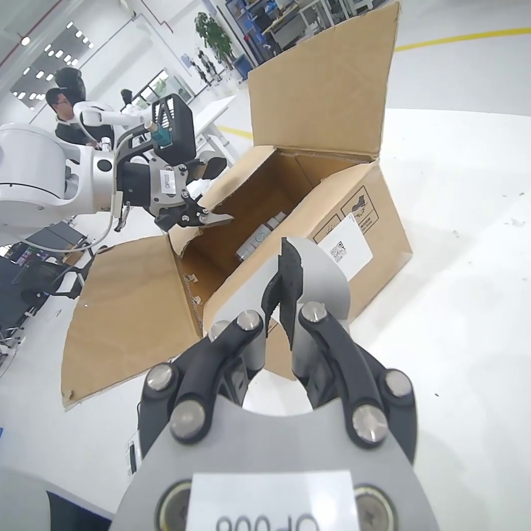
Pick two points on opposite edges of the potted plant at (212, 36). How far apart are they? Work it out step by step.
Real size ~ 109.8 cm
Opposite edges: (196, 16), (233, 61)
Size in the image = sqrt((233 - 196)**2 + (61 - 16)**2) = 58 px
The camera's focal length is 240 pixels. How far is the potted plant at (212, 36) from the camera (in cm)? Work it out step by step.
Depth = focal length * real size / size in the image = 240 * 109.8 / 58 = 454.3 cm
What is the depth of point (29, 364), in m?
2.657
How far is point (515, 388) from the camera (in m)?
0.193
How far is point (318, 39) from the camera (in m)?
0.207
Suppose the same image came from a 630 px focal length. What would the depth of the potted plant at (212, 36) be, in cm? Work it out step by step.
Depth = focal length * real size / size in the image = 630 * 109.8 / 58 = 1192.7 cm
